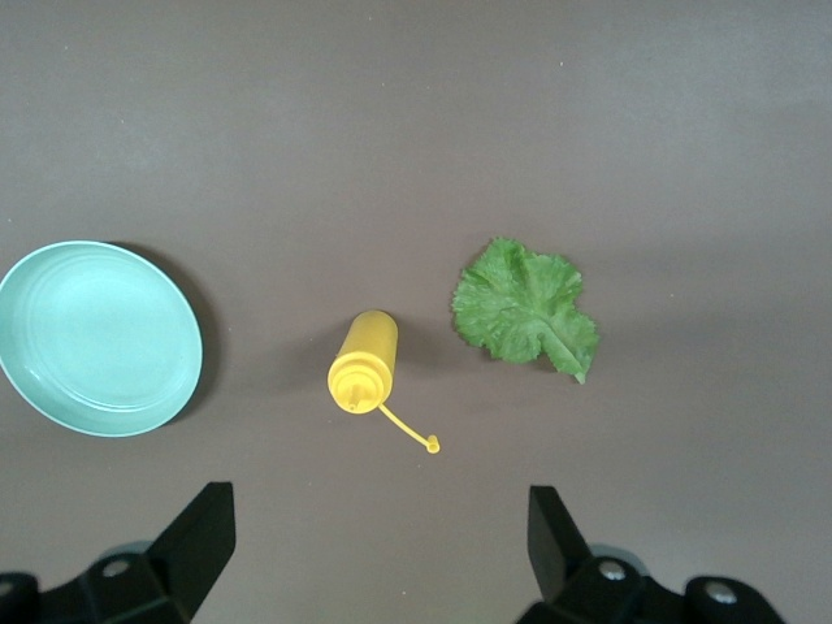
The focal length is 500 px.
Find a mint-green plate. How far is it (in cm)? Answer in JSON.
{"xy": [102, 343], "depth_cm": 49.7}
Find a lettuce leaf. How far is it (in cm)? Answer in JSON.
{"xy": [515, 311], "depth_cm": 49.2}
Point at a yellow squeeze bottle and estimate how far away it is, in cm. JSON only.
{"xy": [359, 380], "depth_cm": 35.5}
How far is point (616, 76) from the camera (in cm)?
44.3
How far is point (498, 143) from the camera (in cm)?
45.7
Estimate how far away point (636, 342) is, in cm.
50.9
